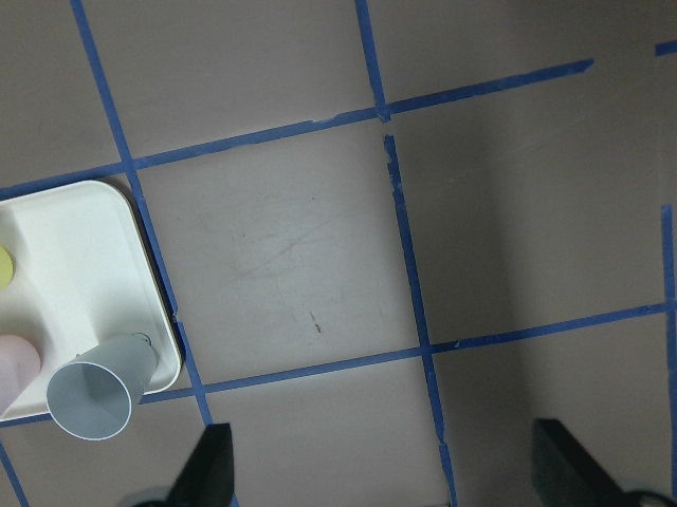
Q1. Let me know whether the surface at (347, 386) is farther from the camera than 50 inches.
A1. No.

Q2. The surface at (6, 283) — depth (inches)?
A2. 18.8 inches.

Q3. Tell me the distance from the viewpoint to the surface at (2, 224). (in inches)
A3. 18.5 inches.

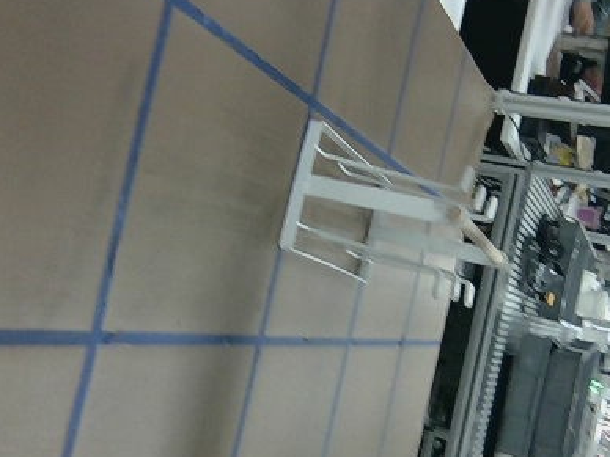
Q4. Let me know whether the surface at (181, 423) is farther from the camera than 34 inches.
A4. No.

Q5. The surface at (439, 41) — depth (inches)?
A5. 32.3 inches.

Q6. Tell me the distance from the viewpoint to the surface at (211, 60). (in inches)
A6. 20.4 inches.

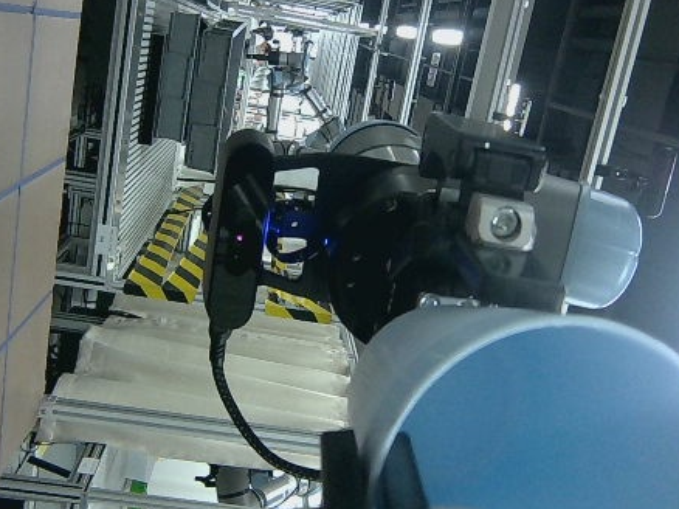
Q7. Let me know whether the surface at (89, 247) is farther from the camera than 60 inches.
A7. Yes.

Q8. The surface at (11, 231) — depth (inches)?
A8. 39.1 inches.

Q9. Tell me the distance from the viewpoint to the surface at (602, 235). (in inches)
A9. 12.6 inches.

